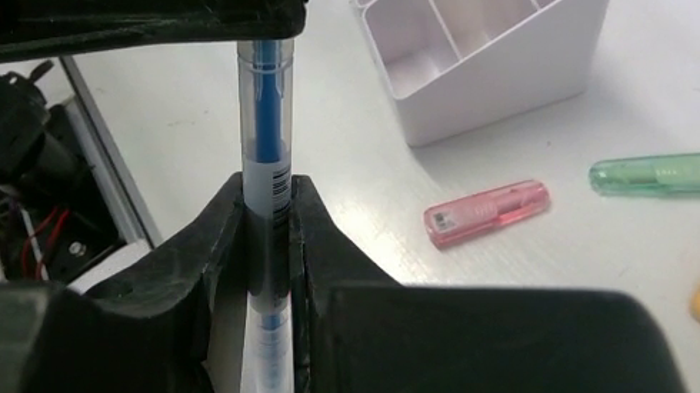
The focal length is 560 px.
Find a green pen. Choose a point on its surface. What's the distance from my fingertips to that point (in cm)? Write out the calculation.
Where the fingertips would meet: at (270, 188), depth: about 14.9 cm
Green pen: at (682, 173), depth: about 35.4 cm
Forward = object depth - fingertip depth = 35.4 - 14.9 = 20.5 cm
Right of the fingertips: about 25.5 cm
Down from the fingertips: about 1.8 cm
Total distance = sqrt(forward^2 + right^2 + down^2) = sqrt(20.5^2 + 25.5^2 + 1.8^2) = 32.8 cm
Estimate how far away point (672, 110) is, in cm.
39.1
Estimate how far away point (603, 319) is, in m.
0.032
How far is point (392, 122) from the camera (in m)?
0.458
